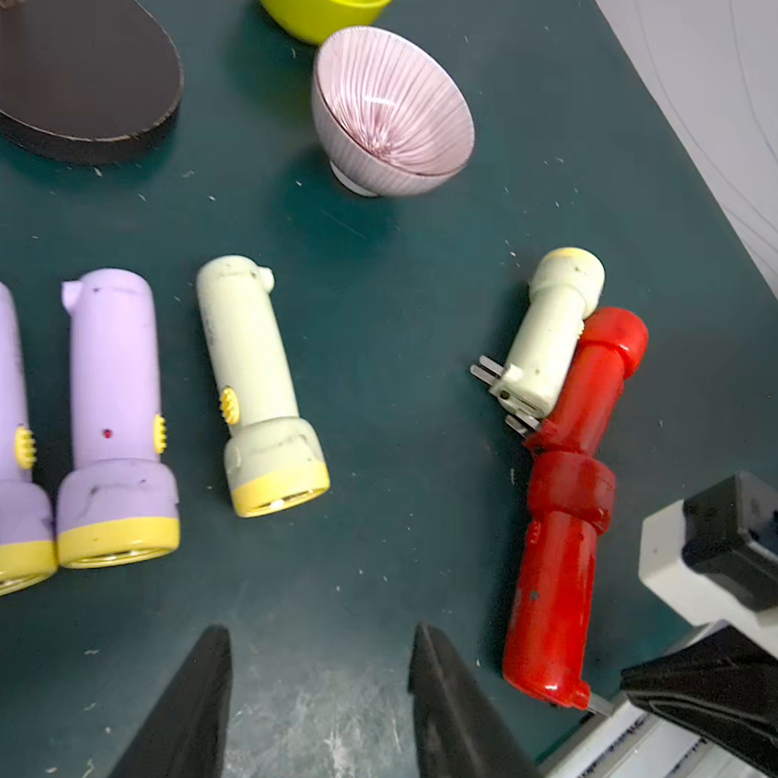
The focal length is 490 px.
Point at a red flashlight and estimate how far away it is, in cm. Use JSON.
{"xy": [571, 481], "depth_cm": 28.3}
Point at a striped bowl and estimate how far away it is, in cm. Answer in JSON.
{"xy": [391, 110], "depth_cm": 35.2}
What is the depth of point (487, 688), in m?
0.26
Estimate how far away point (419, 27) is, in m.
0.45
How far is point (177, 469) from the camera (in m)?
0.24
